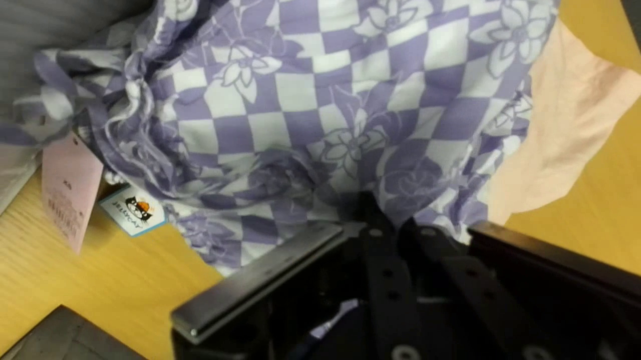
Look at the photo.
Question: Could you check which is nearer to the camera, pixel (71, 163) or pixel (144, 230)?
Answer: pixel (71, 163)

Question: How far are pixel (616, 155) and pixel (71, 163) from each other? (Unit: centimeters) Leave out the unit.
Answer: 42.3

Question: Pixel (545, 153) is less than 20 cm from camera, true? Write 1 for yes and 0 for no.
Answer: 0

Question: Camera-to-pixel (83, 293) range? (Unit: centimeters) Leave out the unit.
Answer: 25.8

